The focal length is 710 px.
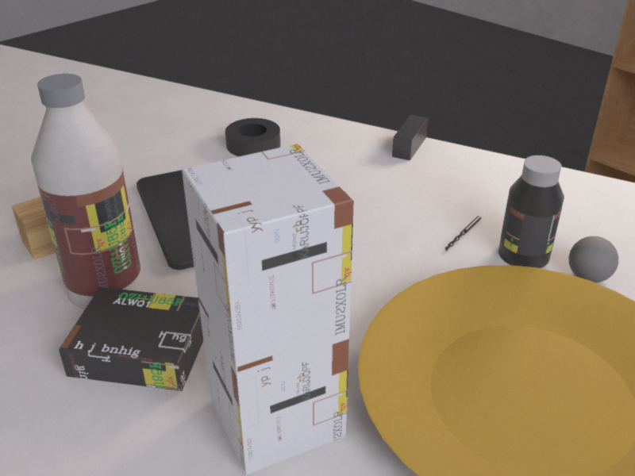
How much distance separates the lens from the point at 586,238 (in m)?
0.599

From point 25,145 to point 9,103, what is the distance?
12.7cm

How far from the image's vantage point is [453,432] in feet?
1.559

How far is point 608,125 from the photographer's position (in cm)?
201.9

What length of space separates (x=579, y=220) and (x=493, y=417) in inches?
11.03

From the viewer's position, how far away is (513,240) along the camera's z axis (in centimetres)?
61.7

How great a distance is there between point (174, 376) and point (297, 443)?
0.342 ft

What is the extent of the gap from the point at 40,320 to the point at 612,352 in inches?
17.52

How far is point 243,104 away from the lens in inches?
35.55

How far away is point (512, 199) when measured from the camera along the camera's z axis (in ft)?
1.976

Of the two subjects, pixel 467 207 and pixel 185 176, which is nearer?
pixel 185 176

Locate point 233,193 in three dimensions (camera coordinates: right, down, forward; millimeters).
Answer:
(-44, -23, 373)

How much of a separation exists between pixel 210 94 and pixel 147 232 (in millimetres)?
314

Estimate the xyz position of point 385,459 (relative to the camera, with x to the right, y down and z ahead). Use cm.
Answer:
(4.4, 14.4, 46.2)

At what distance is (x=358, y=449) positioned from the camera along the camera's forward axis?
469 mm

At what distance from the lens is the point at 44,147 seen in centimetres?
50.8

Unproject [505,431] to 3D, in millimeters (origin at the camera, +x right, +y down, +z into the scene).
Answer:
(125, 129, 476)

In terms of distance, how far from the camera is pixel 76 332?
51.9 cm

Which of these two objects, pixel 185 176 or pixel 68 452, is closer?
pixel 185 176

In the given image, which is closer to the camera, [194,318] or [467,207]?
[194,318]

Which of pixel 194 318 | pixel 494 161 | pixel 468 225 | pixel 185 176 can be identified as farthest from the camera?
pixel 494 161

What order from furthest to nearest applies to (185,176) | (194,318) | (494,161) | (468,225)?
(494,161) → (468,225) → (194,318) → (185,176)

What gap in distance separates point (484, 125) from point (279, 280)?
8.404ft
